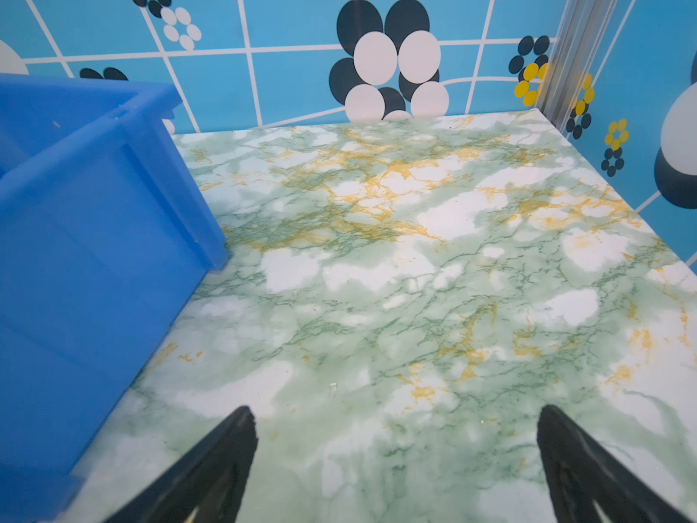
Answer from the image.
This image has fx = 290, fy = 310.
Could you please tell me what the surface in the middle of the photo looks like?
Green, white and yellow marble pattern

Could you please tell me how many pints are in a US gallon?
Eight pints

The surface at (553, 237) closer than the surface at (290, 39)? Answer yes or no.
Yes.

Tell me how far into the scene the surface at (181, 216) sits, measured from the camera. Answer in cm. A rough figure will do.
20

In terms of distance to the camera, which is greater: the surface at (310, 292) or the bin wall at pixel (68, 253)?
surface at (310, 292)

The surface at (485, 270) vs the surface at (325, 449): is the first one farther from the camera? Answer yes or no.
Yes.

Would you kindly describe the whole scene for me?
A marble-patterned surface in green, white and yellow fills most of the view, with a blue plastic bin on the left. Behind it and to the right are blue walls with white grid lines and flower-like designs in black, white and yellow. Two dark gripper fingers reach in from the bottom edge.

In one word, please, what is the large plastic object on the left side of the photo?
Bin

